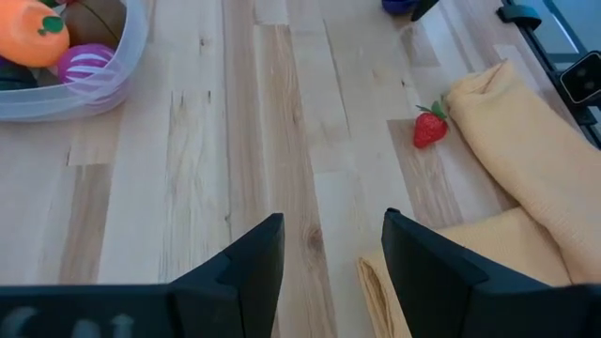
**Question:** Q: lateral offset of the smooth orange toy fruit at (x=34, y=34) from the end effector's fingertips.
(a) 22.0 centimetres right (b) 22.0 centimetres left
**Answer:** (b) 22.0 centimetres left

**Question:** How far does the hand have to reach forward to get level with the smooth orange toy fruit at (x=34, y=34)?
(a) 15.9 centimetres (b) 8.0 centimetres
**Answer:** (a) 15.9 centimetres

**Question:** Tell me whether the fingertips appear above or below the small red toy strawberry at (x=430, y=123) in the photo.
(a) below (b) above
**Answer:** (a) below

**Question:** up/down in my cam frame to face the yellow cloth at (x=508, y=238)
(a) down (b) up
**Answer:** (a) down

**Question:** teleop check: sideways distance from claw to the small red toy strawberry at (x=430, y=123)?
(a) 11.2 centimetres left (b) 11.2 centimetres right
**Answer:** (b) 11.2 centimetres right

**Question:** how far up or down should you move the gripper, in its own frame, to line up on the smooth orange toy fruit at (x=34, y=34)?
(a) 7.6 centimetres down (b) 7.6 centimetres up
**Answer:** (b) 7.6 centimetres up

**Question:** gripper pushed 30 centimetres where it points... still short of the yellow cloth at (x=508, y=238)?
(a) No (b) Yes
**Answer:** (a) No

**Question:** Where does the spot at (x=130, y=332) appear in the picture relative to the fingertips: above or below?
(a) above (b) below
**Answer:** (b) below

